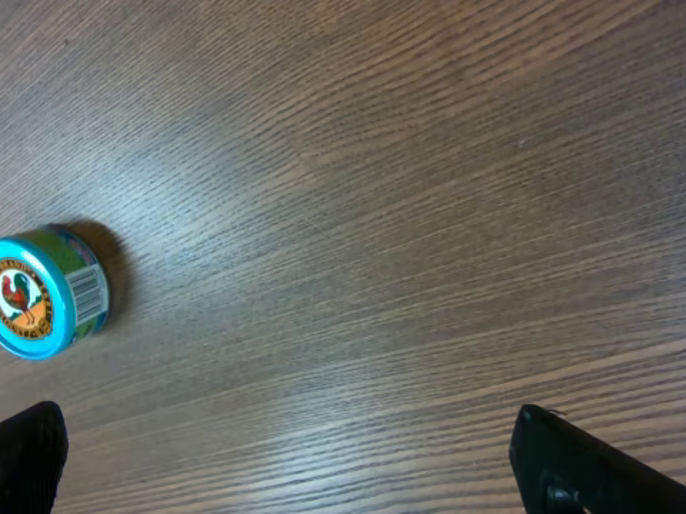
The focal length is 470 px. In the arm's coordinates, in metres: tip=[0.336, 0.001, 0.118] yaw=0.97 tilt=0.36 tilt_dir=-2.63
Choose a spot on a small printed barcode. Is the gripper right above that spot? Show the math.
Small printed barcode: pixel (85, 280)
Where the gripper would land: (380, 261)
Error right in the image ≈ -0.158 m
Error up in the image ≈ -0.023 m
Image right, in the arm's axes = (cos(yaw), sin(yaw)) = (cos(0.97), sin(0.97)) = (0.565, 0.825)
Image up, in the arm's axes = (-sin(yaw), cos(yaw)) = (-0.825, 0.565)
Move = error right * image right + error up * image up = -0.158 * (0.565, 0.825) + (-0.023) * (-0.825, 0.565) = (-0.070, -0.143) m
Goal = tip + move = (0.336, 0.001) + (-0.070, -0.143) = (0.266, -0.142) m
Distance to move = sqrt((-0.070)^2 + (-0.143)^2) = 0.159 m
Lined up (within 0.02 m)? 0.159 >= 0.02, so no
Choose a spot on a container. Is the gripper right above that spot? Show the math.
Container: pixel (37, 277)
Where the gripper would land: (380, 261)
Error right in the image ≈ -0.176 m
Error up in the image ≈ -0.019 m
Image right, in the arm's axes = (cos(yaw), sin(yaw)) = (cos(0.97), sin(0.97)) = (0.565, 0.825)
Image up, in the arm's axes = (-sin(yaw), cos(yaw)) = (-0.825, 0.565)
Move = error right * image right + error up * image up = -0.176 * (0.565, 0.825) + (-0.019) * (-0.825, 0.565) = (-0.084, -0.156) m
Goal = tip + move = (0.336, 0.001) + (-0.084, -0.156) = (0.252, -0.155) m
Distance to move = sqrt((-0.084)^2 + (-0.156)^2) = 0.177 m
Lined up (within 0.02 m)? 0.177 >= 0.02, so no
